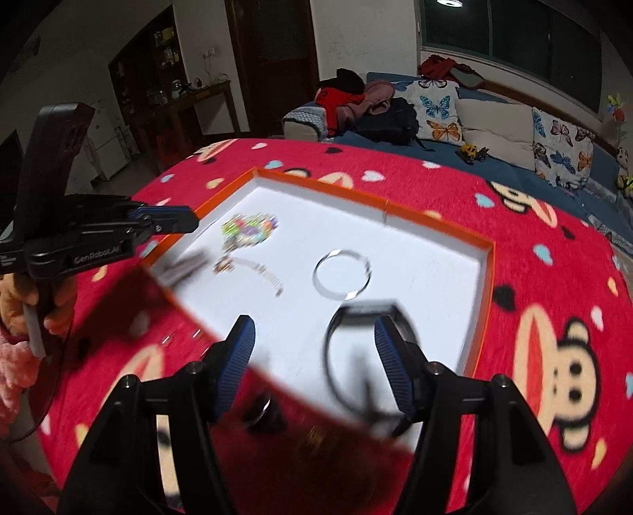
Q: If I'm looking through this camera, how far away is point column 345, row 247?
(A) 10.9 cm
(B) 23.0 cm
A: (B)
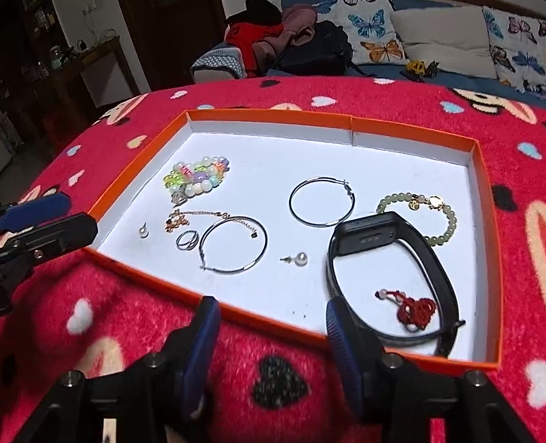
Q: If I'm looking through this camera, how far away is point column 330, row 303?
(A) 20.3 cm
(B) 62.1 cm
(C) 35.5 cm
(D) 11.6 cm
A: (D)
